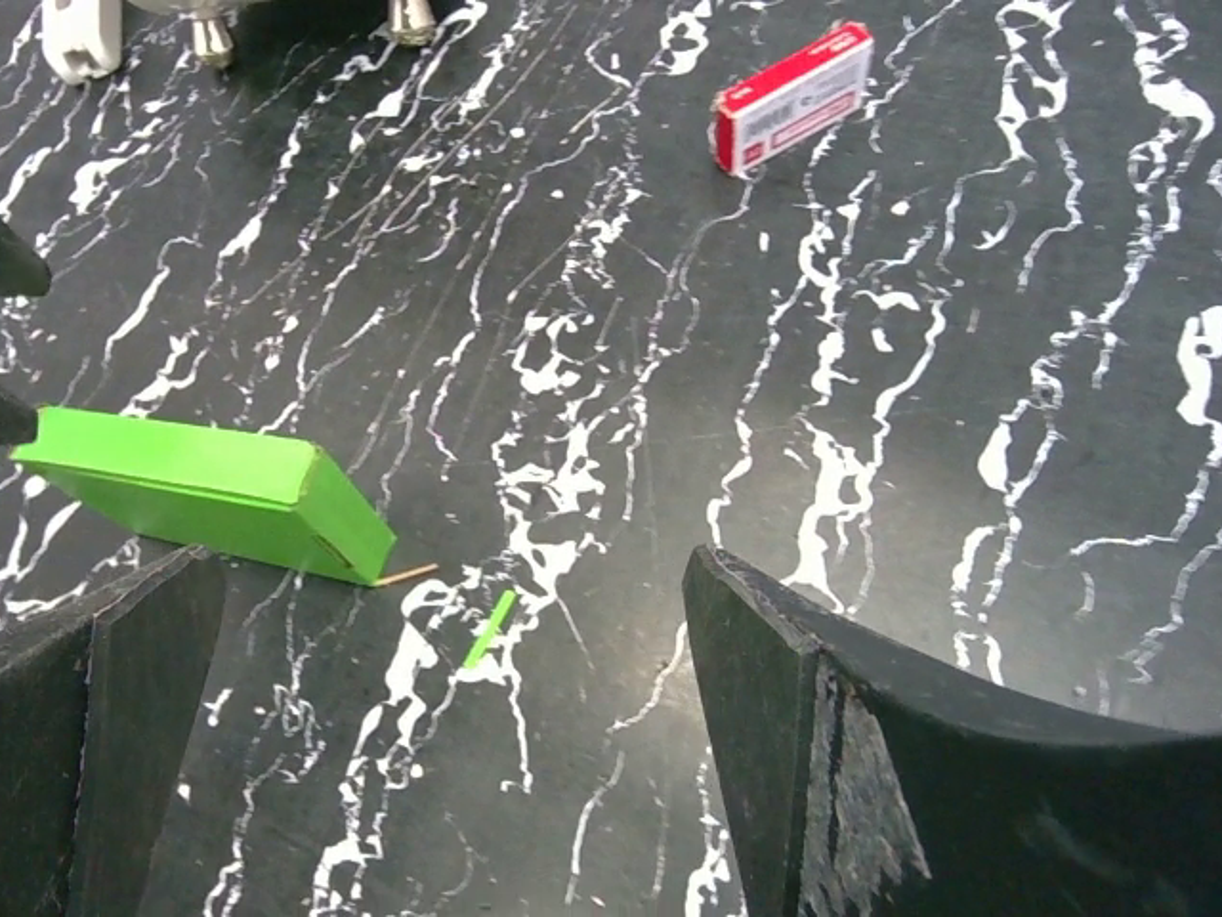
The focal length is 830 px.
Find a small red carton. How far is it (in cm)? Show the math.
Pixel: (797, 96)
Opposite edges: (712, 145), (871, 55)
Span in the image = sqrt((871 - 712)^2 + (145 - 55)^2) = 183 px
Physical span: about 7.6 cm
Depth = focal length * physical span / span in the image = 830 * 7.6 / 183 = 34.5 cm
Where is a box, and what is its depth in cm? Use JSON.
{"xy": [235, 491], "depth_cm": 28.3}
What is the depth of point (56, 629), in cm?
10.1
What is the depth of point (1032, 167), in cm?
35.4
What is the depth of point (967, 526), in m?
0.30
